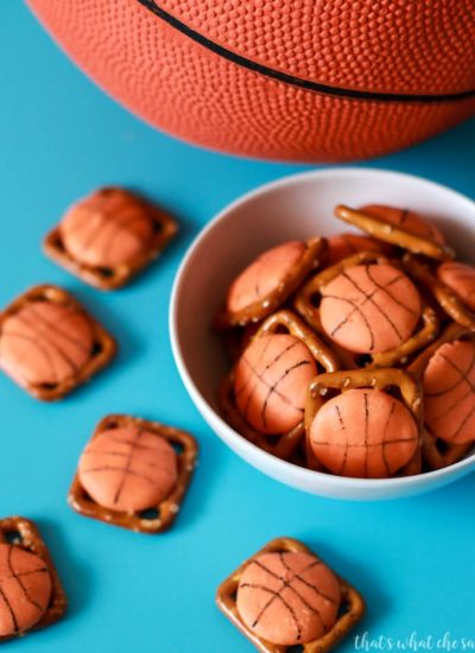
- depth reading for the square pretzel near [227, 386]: 40.9 cm
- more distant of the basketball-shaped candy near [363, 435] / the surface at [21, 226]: the surface at [21, 226]
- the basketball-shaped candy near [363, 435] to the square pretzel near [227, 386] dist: 4.6 cm
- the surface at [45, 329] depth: 44.1 cm
